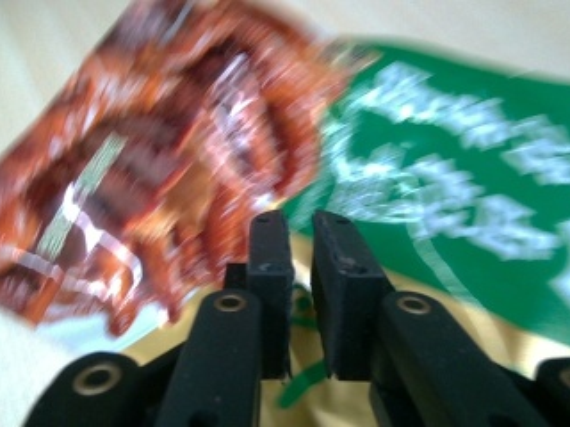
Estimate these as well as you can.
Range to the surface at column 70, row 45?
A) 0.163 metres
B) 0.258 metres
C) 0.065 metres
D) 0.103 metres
A) 0.163 metres
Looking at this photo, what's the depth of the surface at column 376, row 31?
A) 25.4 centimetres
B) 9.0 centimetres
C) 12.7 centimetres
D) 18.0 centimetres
D) 18.0 centimetres
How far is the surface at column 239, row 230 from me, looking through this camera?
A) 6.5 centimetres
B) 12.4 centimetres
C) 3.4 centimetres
B) 12.4 centimetres
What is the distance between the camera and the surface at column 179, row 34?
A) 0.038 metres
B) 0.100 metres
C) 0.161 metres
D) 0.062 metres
C) 0.161 metres
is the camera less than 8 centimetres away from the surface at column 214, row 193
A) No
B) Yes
A) No
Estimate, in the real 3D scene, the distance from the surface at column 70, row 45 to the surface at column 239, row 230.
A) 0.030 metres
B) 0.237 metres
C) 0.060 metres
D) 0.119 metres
D) 0.119 metres
